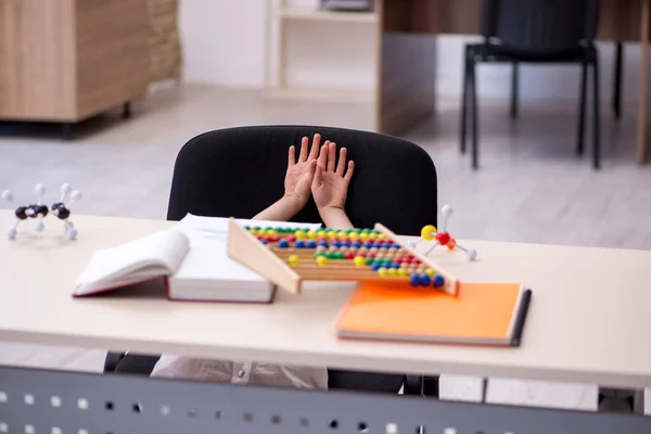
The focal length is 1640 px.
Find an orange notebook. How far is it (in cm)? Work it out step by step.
Position in the image: (436, 315)
Edge pixels: (341, 315), (525, 313)
Apparent size = √((525 − 341)² + (315 − 313)²) = 184 px
Physical size ≈ 28.8 cm
Distance = focal length × physical size / apparent size = 1640 × 28.8 / 184 = 256.7 cm
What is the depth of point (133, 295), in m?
2.66
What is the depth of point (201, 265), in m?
2.69
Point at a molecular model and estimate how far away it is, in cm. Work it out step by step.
Position in the image: (442, 235)
Edge pixels: (423, 227), (476, 253)
Apparent size = √((476 − 423)² + (253 − 227)²) = 59 px
Physical size ≈ 10.5 cm
Distance = focal length × physical size / apparent size = 1640 × 10.5 / 59 = 291.9 cm
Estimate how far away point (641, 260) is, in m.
2.88
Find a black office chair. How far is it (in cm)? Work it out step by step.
Position in the image: (260, 184)
Edge pixels: (173, 181), (433, 224)
Apparent size = √((433 − 173)² + (224 − 181)²) = 264 px
Physical size ≈ 52.5 cm
Distance = focal length × physical size / apparent size = 1640 × 52.5 / 264 = 326.1 cm
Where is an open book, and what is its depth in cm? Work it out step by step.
Position in the image: (181, 265)
Edge pixels: (84, 269), (318, 226)
Apparent size = √((318 − 84)² + (269 − 226)²) = 238 px
Physical size ≈ 38.3 cm
Distance = focal length × physical size / apparent size = 1640 × 38.3 / 238 = 263.9 cm
